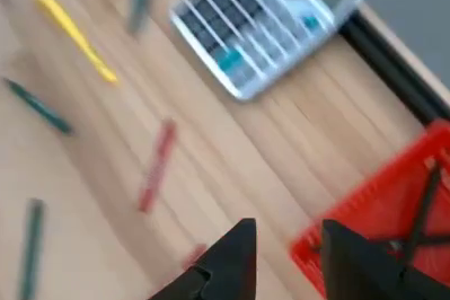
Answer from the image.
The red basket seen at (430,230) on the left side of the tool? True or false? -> False.
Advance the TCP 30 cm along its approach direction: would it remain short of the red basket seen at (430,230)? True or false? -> False.
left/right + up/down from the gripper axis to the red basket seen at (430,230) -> Right: 13.4 cm and down: 9.9 cm.
